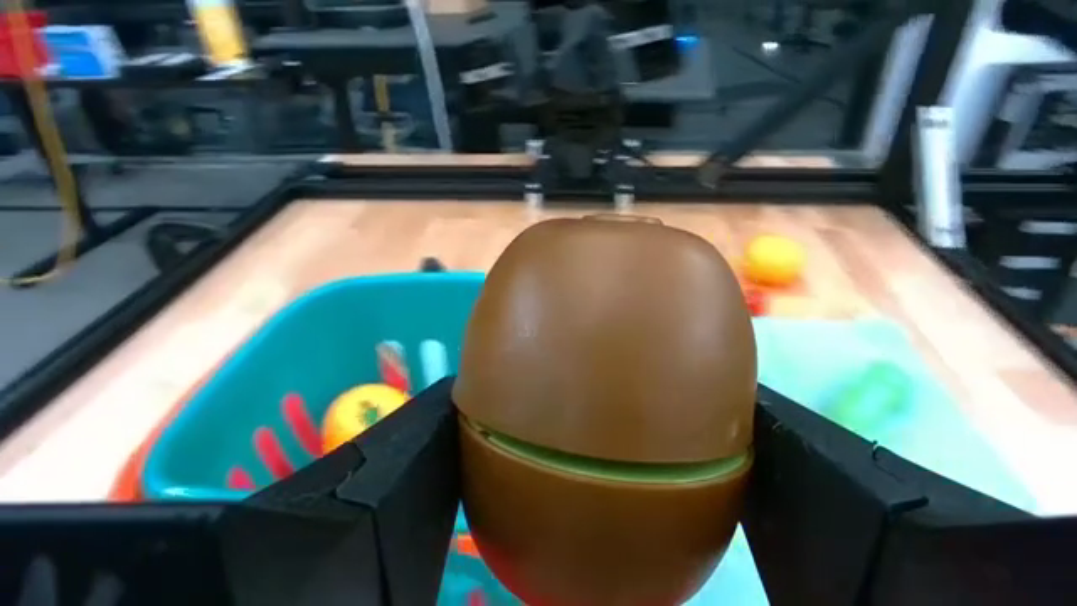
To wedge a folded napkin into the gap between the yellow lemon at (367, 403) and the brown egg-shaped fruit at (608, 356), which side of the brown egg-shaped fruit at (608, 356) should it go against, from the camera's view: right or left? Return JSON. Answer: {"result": "left"}
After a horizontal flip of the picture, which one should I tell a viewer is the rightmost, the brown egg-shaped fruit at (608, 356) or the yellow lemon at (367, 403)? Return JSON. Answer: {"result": "the yellow lemon"}
